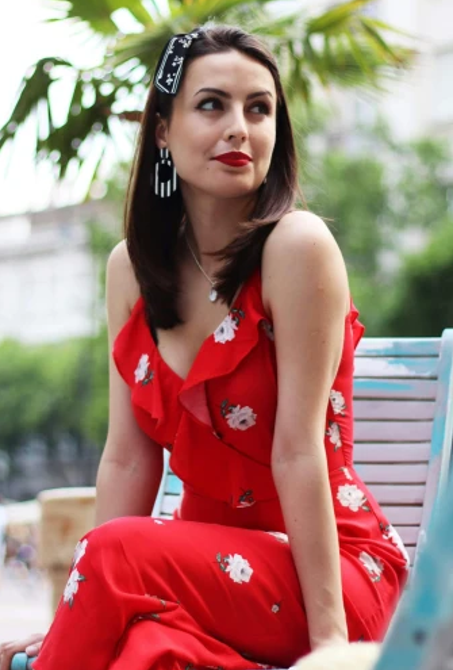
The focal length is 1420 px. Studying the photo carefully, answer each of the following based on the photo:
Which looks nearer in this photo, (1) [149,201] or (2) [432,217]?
(1) [149,201]

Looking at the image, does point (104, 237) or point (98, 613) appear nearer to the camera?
point (98, 613)

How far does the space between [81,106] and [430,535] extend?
5866 millimetres

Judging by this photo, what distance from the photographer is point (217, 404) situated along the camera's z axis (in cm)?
231

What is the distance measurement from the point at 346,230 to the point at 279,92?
29.4 meters

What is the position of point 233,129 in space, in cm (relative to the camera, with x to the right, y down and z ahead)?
(1, -35, 244)

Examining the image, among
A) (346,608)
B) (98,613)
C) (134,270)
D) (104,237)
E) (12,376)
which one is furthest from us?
(12,376)

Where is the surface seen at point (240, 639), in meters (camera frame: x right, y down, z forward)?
(0.02, 0.44, 2.06)

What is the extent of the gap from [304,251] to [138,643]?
0.74 metres

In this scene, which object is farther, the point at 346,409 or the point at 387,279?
the point at 387,279

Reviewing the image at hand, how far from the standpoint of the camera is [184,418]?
2.32 metres

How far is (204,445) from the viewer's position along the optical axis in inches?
91.7

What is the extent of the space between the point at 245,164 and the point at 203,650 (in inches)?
35.3

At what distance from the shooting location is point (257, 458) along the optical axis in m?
2.31

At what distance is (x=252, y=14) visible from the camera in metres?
6.94

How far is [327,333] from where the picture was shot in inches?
89.8

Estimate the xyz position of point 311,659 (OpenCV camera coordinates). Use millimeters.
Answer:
(78, 298, 1320)

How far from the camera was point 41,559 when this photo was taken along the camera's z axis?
6.58m

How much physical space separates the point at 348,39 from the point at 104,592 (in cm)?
536

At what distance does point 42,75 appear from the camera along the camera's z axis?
675cm

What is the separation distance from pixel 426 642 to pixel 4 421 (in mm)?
57708

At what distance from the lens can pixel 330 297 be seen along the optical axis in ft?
7.53

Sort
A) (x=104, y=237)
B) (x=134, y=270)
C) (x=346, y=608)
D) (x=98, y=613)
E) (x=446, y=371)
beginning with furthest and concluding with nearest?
1. (x=104, y=237)
2. (x=446, y=371)
3. (x=134, y=270)
4. (x=346, y=608)
5. (x=98, y=613)
